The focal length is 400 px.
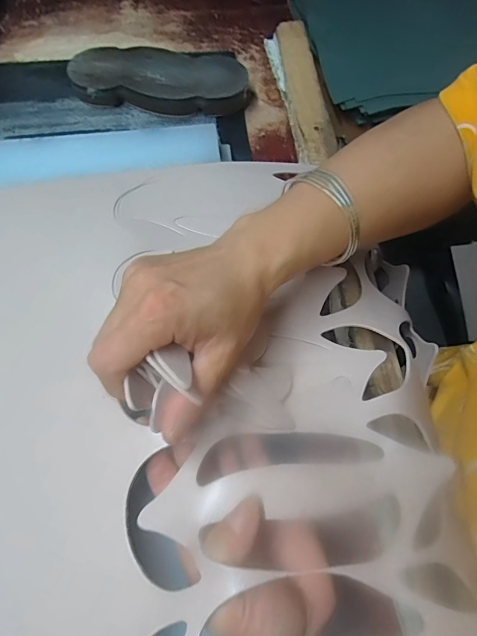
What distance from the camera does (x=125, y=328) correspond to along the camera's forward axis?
18.4 centimetres

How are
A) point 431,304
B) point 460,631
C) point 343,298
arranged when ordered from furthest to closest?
point 431,304, point 343,298, point 460,631

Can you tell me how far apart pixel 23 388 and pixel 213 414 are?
0.229 m

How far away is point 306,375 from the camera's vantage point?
0.881ft

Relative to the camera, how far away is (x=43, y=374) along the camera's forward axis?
1.232 feet

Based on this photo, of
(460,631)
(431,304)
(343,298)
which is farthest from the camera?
(431,304)

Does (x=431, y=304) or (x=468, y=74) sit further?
(x=431, y=304)

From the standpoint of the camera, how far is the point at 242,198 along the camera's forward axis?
1.158 feet

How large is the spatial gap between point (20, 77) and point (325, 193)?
17.52 inches

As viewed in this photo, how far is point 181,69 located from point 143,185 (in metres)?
0.187

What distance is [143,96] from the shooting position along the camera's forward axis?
429 millimetres

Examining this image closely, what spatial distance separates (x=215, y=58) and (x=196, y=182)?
0.202m

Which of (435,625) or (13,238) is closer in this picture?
(435,625)

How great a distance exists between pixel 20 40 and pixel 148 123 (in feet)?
0.772

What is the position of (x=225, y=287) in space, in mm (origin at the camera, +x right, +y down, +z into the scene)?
(-6, -16, 205)

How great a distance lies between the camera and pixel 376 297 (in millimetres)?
319

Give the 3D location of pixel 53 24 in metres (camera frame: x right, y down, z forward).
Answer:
(-0.243, -0.384, 0.520)

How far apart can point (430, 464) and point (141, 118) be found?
1.426ft

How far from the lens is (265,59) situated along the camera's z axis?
0.502m

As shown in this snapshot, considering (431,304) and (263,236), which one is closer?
(263,236)

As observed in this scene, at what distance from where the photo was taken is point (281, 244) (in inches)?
8.90

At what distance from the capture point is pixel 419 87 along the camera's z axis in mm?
1707

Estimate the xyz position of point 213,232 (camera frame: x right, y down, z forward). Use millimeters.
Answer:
(-21, -72, 334)
